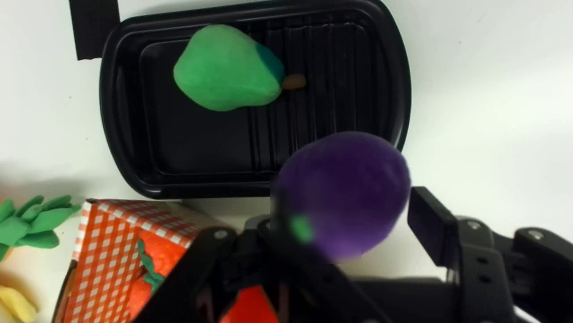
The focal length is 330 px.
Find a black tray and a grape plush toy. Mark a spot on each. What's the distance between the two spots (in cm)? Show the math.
Black tray: at (201, 148), depth ≈ 30.0 cm
Grape plush toy: at (353, 179), depth ≈ 14.1 cm
Gap in the image plane ≈ 10.9 cm
Depth gap = 30.0 - 14.1 = 15.9 cm
Total distance = √(gap in the image plane² + depth gap²) = √(10.9² + 15.9²) = 19.3 cm
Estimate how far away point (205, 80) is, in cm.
23.0
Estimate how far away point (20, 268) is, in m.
0.35
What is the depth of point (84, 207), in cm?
22.6
